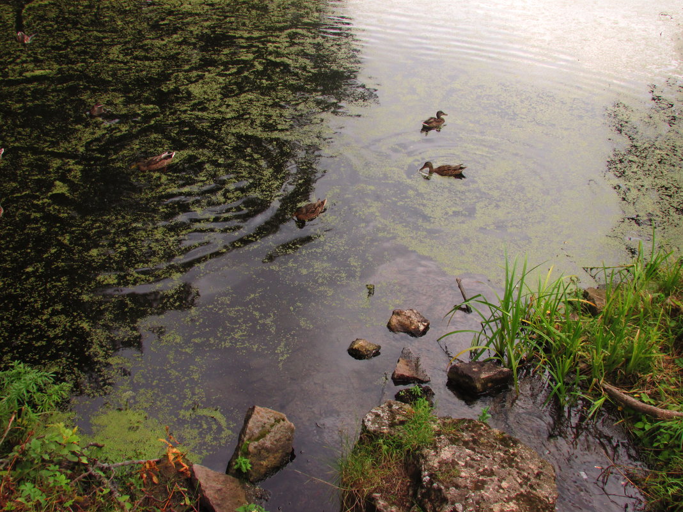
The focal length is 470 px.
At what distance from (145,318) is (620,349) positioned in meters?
2.93

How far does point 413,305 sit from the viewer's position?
3.43 m

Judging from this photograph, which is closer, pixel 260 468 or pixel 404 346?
pixel 260 468

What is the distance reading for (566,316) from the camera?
9.40 feet

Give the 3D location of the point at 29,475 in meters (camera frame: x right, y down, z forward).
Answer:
(-1.26, 0.88, 1.91)

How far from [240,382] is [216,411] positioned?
0.23 metres

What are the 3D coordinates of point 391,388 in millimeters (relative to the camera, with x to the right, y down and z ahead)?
(293, 782, 2805)

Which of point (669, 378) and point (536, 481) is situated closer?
point (536, 481)

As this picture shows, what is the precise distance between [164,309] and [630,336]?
117 inches

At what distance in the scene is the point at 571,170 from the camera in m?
5.10

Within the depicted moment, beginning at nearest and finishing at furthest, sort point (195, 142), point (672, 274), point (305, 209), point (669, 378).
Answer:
point (669, 378) < point (672, 274) < point (305, 209) < point (195, 142)

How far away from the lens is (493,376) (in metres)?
2.80

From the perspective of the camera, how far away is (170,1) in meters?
8.84

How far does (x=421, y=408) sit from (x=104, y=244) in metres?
2.67

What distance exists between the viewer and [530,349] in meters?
2.96

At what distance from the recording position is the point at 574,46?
8.02 m

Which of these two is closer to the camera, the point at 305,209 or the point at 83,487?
the point at 83,487

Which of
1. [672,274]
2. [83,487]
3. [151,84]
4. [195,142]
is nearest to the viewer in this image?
[83,487]

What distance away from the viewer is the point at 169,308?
3215 mm

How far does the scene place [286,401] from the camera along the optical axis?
8.80ft

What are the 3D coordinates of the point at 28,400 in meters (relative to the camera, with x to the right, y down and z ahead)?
(-1.61, 0.74, 2.43)

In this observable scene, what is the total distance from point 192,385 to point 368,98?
4646 mm

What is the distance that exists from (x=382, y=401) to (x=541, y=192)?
309 cm
